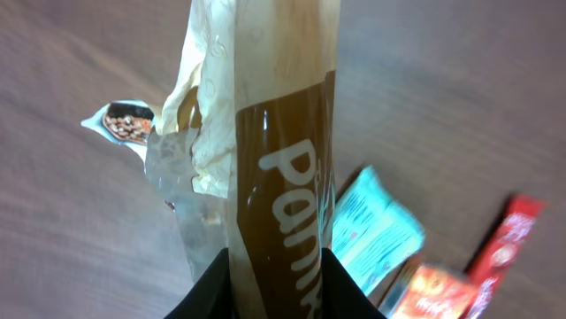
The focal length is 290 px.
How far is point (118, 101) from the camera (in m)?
0.247
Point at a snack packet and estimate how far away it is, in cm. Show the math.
Pixel: (378, 234)
Opposite edges: (341, 198), (398, 265)
Span in the image = sqrt((398 - 341)^2 + (265 - 198)^2) = 88 px
Actual span: about 7.0 cm
Depth = focal length * actual span / span in the image = 290 * 7.0 / 88 = 23.1 cm
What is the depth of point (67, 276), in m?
0.294
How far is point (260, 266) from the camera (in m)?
0.065
